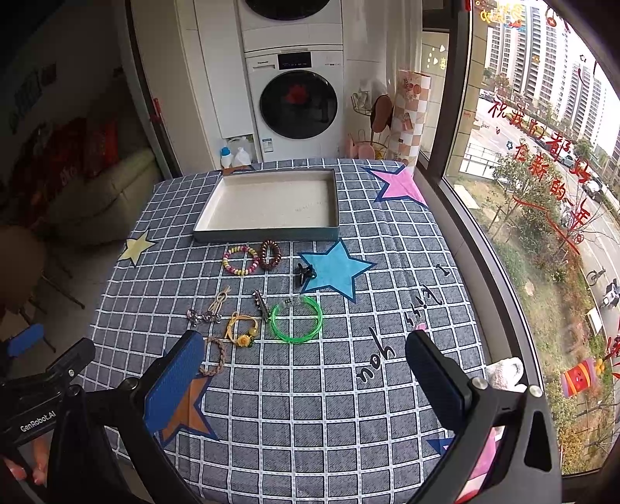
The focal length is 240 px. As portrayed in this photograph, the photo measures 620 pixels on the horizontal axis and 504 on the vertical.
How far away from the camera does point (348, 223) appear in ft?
1.548

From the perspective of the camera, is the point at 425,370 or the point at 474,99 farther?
the point at 474,99

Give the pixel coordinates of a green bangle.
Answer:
[295,318]

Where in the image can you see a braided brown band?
(214, 360)

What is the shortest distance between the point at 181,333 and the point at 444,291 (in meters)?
0.452

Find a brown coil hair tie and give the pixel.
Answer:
(270, 254)

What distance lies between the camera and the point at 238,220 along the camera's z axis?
1.629 ft

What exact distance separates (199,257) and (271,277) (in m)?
0.161

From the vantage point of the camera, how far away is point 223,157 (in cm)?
142.3

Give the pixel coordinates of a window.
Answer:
(542, 154)

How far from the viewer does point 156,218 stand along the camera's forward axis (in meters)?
0.544

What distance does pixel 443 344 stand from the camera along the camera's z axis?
0.307 meters

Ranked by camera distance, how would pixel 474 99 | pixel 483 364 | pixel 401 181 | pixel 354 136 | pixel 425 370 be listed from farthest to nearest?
pixel 354 136
pixel 474 99
pixel 401 181
pixel 483 364
pixel 425 370

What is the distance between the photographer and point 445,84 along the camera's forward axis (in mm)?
780

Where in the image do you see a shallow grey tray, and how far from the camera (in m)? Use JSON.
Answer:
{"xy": [267, 234], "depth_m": 0.438}

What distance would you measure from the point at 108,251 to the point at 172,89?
3.731 feet

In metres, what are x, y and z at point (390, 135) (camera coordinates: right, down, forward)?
(0.464, -0.691, 1.087)

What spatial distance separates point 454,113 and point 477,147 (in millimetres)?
244

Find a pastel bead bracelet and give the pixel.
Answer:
(240, 259)

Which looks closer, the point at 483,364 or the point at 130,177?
the point at 483,364

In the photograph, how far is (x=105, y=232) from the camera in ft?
3.575

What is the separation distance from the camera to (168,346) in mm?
332

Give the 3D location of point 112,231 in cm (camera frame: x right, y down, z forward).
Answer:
(-116.3, -20.1, 109.5)
